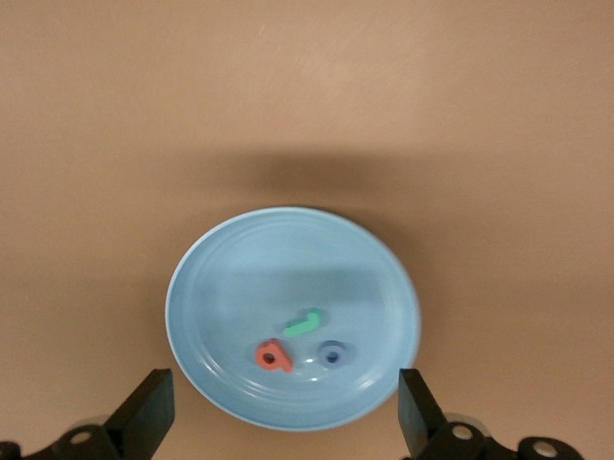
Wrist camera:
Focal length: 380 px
Which one is more distant from the lens: the spot at pixel x=240, y=326 or the spot at pixel x=134, y=392?
The spot at pixel x=240, y=326
Can you estimate how far the spot at pixel x=444, y=309 is from the spot at pixel x=51, y=412? Answer in millimeters. No need to be exact.
380 mm
Between the spot at pixel x=284, y=61 and the spot at pixel x=514, y=391, which is nearer the lens?
The spot at pixel x=284, y=61
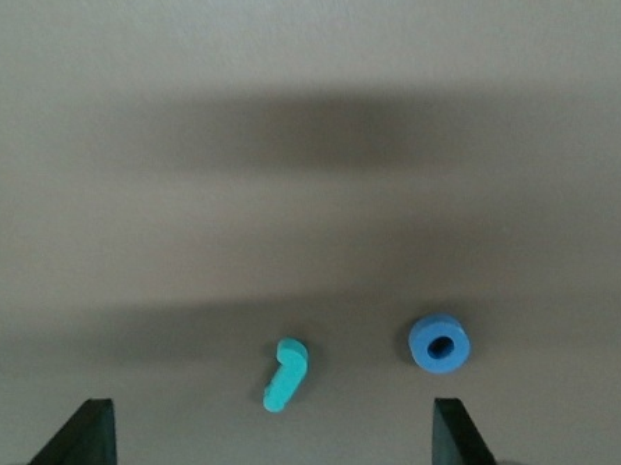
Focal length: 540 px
Which one is more distant from the lens: the spot at pixel x=592, y=230 or the spot at pixel x=432, y=9?
The spot at pixel x=592, y=230
Can you estimate how far the spot at pixel x=80, y=84 is from the spot at pixel x=276, y=34? Answer in millimeters. No need to be exact.
76 mm
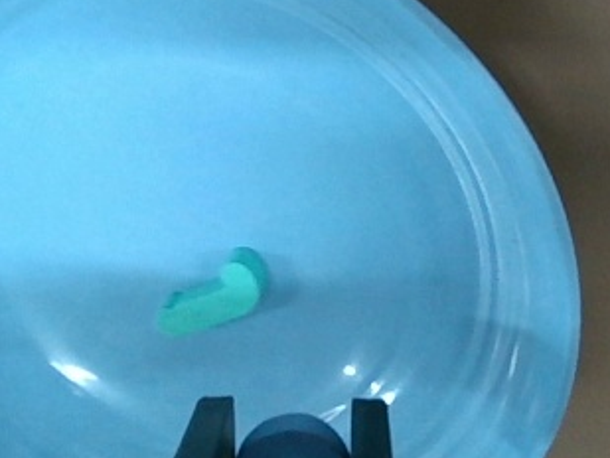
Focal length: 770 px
Which one is more distant from the lens: the spot at pixel x=512, y=411 or the spot at pixel x=496, y=133?
The spot at pixel x=512, y=411
Can you estimate how far the spot at pixel x=224, y=0 is from the spot at pixel x=380, y=387? Answer in millimeters. No need to be exact.
108 mm
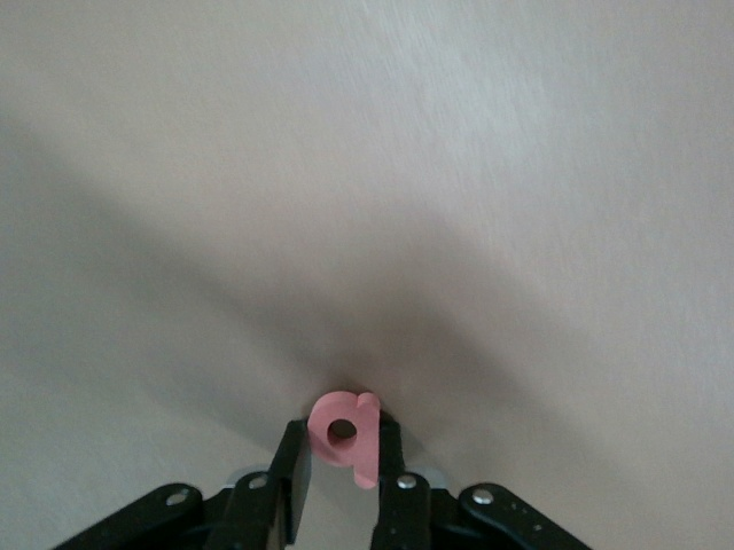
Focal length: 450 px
Can you estimate how far the spot at pixel x=510, y=114 is from the spot at pixel x=251, y=383? Answer in millimeters. No need to be exact.
123 mm
